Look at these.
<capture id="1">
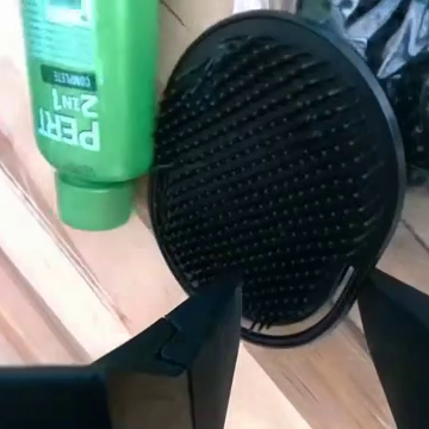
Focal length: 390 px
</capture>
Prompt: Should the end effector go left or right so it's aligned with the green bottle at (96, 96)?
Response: Left.

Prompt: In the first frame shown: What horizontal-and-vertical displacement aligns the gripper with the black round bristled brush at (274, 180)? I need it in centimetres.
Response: Left by 0.9 cm, then up by 3.1 cm.

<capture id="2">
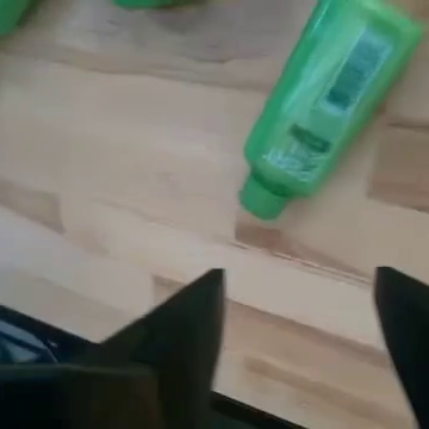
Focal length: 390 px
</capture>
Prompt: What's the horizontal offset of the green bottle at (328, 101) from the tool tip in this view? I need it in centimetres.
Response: Right by 1.0 cm.

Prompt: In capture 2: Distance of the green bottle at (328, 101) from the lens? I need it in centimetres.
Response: ~13.9 cm.

